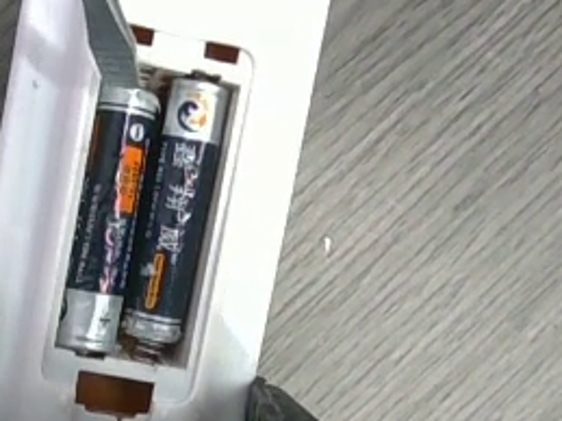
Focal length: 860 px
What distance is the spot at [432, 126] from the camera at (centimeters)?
17

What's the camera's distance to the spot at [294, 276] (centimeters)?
16

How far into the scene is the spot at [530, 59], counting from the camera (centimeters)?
17

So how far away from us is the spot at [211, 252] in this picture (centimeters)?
14

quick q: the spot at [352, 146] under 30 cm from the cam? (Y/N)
Y.

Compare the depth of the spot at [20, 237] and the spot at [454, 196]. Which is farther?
spot at [454, 196]

